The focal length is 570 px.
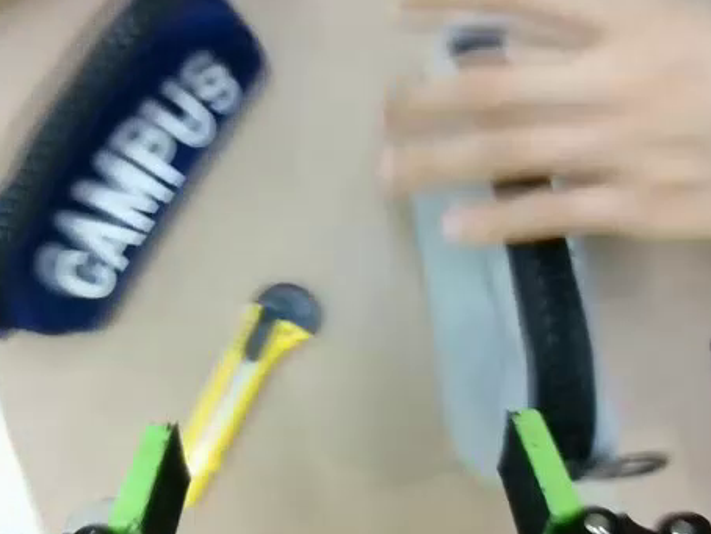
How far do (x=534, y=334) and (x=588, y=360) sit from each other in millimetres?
26

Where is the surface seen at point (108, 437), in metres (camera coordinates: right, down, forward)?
(-0.150, 0.104, 0.317)

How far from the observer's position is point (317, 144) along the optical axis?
1.057 feet

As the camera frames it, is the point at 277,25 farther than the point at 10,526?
No

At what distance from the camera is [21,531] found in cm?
44.0

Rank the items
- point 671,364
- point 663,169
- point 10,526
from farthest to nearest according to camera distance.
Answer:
point 10,526
point 671,364
point 663,169

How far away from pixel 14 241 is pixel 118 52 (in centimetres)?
10.4

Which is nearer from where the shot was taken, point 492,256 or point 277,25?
point 492,256

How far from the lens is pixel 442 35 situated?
0.322 meters

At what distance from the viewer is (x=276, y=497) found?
1.011 feet

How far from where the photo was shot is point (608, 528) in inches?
3.52

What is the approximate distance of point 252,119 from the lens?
325 mm

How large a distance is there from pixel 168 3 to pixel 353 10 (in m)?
0.121

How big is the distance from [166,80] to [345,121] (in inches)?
4.13

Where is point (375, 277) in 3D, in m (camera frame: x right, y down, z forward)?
(0.011, 0.006, 0.315)

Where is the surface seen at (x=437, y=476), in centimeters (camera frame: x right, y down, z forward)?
(4.7, 11.7, 30.4)

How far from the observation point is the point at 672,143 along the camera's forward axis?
176 mm

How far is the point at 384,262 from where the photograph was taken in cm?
31.6

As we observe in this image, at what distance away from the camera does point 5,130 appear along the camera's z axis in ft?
1.108

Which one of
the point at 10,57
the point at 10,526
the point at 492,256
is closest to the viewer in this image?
the point at 492,256

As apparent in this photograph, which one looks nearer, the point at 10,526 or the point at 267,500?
the point at 267,500

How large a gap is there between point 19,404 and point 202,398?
133mm

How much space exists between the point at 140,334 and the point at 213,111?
0.137 metres
